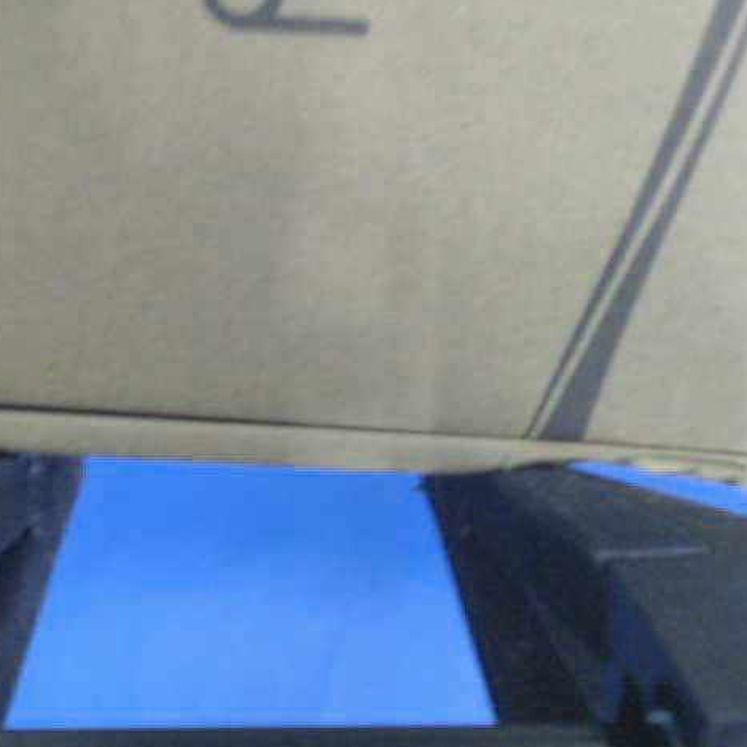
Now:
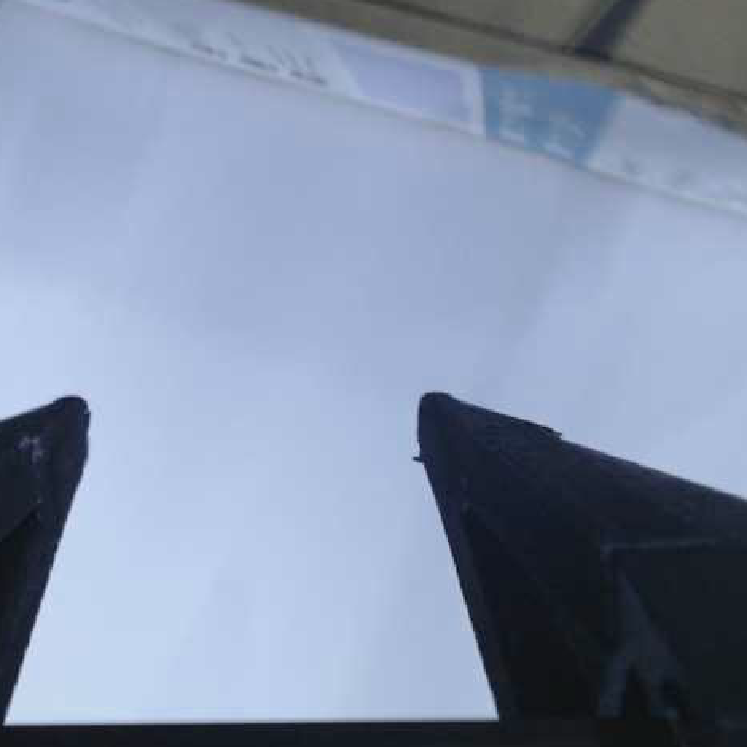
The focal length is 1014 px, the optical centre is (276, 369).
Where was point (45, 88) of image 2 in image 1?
out of view
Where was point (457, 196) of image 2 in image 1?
out of view
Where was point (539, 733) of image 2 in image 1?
on the gripper
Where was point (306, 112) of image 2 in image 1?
out of view
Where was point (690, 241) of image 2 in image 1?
out of view
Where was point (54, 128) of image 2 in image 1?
out of view
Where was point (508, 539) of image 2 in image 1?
on the gripper
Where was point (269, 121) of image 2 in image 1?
out of view
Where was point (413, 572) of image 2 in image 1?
out of view
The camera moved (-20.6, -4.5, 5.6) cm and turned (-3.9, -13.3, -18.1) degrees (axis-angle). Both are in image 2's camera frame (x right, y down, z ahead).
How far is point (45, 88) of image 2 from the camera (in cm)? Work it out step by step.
Match in image 1: out of view, so can't triangulate
Depth ≈ 33.3 cm
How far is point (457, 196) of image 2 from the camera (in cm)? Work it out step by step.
Match in image 1: out of view, so can't triangulate
Depth ≈ 30.9 cm
